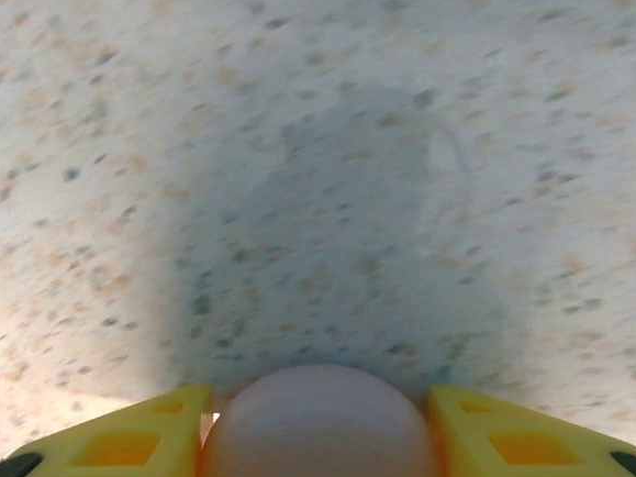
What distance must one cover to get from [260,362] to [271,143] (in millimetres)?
48

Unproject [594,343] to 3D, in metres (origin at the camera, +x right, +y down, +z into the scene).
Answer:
(0.058, 0.022, 0.089)

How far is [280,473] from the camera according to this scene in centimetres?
7.3

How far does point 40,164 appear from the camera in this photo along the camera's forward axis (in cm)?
9.1

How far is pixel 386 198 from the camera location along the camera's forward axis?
87 millimetres

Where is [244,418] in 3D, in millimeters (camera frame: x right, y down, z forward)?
(-13, 32, 75)

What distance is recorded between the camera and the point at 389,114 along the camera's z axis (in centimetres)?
8.4

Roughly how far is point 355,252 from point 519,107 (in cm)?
4.2

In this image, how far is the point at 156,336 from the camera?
9.6 cm

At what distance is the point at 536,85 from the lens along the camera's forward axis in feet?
0.264

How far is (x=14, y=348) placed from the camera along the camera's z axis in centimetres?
9.9

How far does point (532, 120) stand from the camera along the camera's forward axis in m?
0.082

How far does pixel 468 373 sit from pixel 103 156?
90mm

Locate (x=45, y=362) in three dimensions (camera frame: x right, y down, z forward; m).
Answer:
(-0.064, 0.029, 0.099)

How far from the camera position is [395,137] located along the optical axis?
84mm

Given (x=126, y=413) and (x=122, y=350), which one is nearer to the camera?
(x=126, y=413)

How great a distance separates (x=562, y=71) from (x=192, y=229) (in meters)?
0.078

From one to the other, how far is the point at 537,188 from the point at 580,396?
0.046 meters
